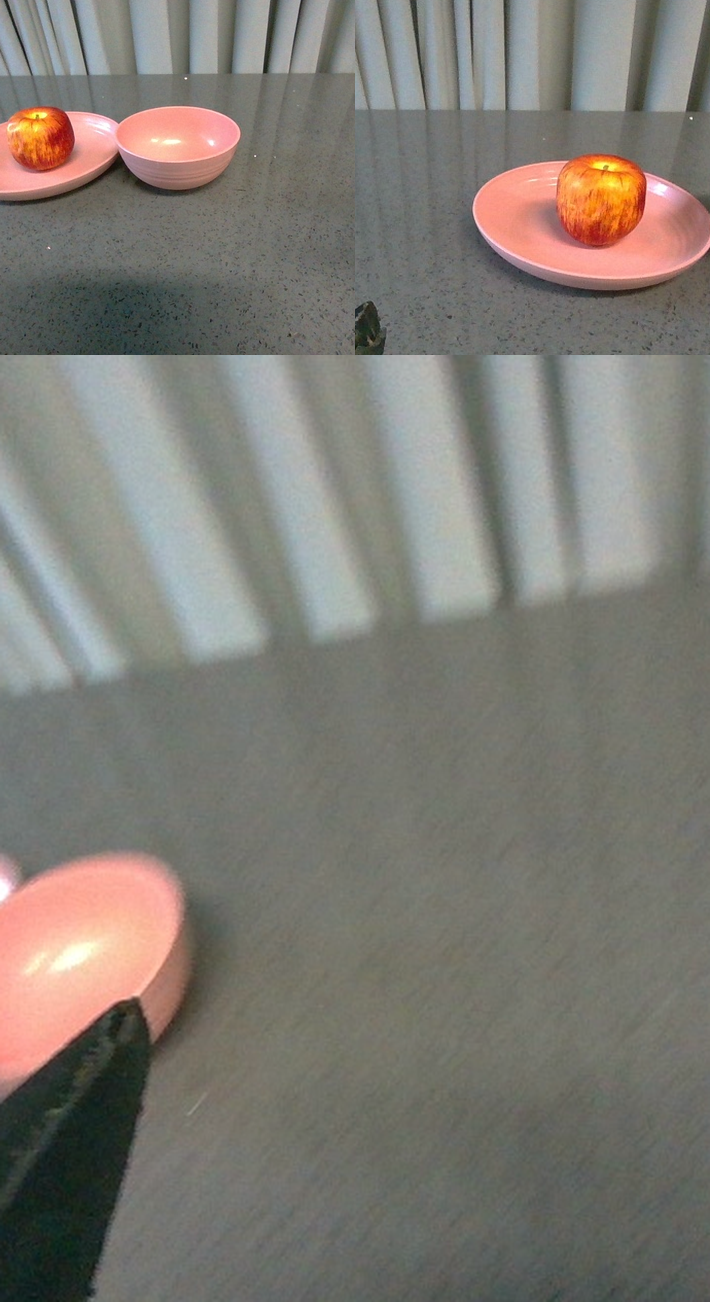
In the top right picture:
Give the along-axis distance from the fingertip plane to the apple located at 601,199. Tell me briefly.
183 millimeters ahead.
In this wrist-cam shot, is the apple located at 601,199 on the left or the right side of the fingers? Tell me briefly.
It's right for the apple located at 601,199.
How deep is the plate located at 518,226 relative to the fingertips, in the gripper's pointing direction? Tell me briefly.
227 millimeters forward.
